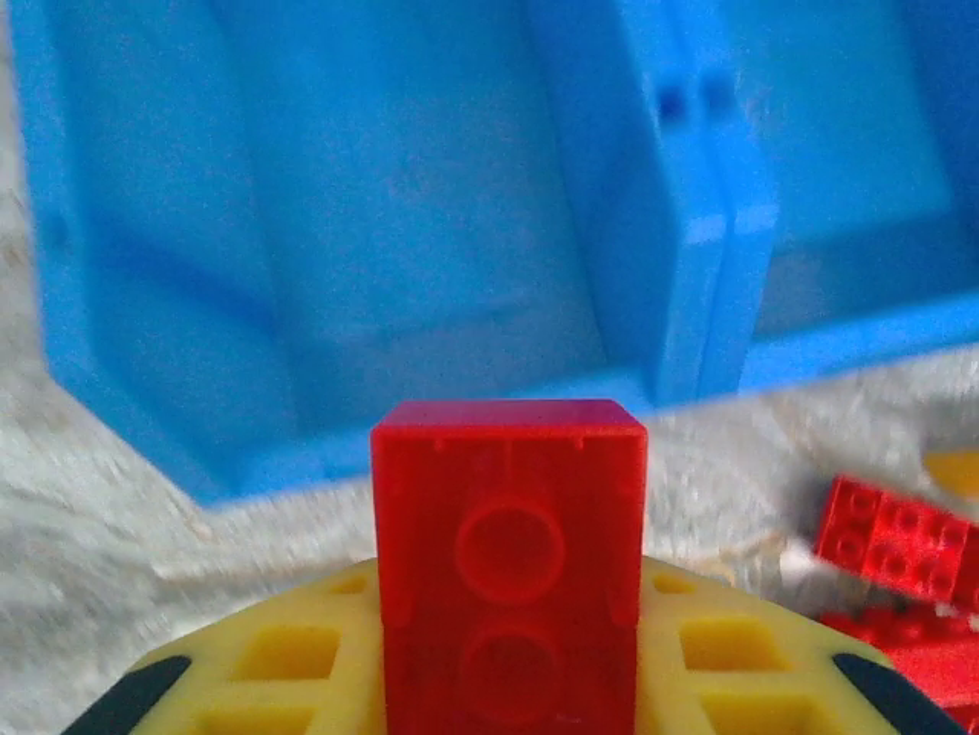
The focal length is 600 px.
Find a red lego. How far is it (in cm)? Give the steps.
Position in the image: (508, 504)
Endpoints: (380, 568), (640, 568)
Apparent size = 640 − 380 = 260 px
Actual size ≈ 2.7 cm
Distance = focal length × actual size / apparent size = 600 × 2.7 / 260 = 6.2 cm
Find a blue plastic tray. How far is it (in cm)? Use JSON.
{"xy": [317, 213], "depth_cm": 24.6}
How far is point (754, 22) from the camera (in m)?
0.252
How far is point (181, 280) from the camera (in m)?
0.175
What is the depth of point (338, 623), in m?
0.068
